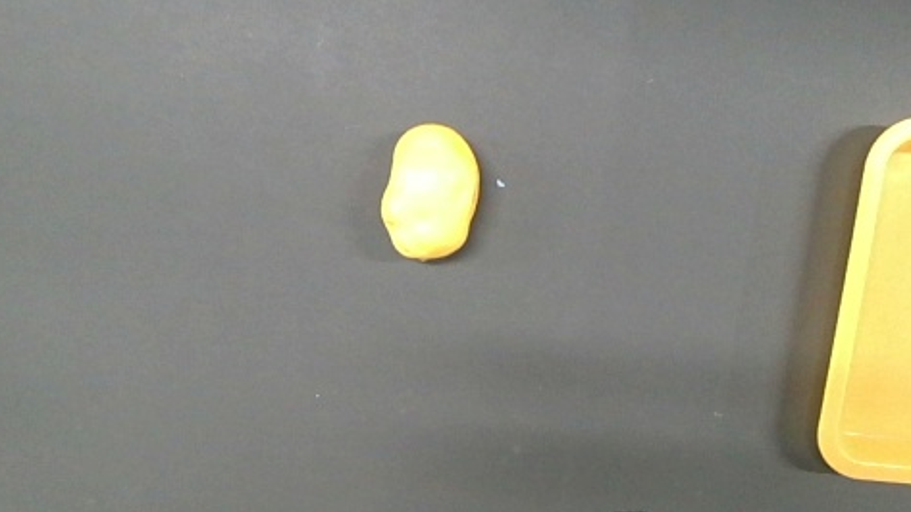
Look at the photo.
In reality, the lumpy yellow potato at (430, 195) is 6.2cm wide.
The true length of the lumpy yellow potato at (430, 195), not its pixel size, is 9.2cm.
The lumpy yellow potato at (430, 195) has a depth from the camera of 50.1cm.
